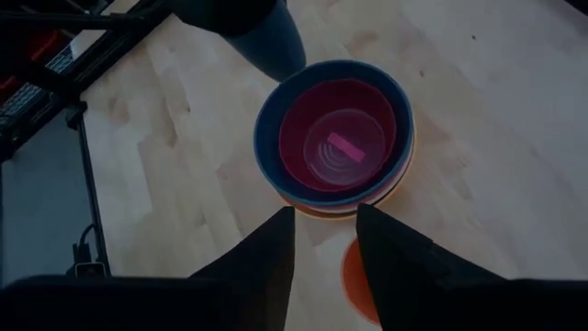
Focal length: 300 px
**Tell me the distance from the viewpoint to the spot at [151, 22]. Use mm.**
approximately 614 millimeters

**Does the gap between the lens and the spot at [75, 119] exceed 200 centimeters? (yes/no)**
no

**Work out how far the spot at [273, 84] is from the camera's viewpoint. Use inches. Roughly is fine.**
approximately 18 inches

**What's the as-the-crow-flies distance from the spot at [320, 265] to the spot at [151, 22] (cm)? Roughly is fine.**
approximately 59 centimeters

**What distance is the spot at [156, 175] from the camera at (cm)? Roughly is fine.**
approximately 51 centimeters

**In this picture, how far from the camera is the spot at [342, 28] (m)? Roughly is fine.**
approximately 0.45 meters

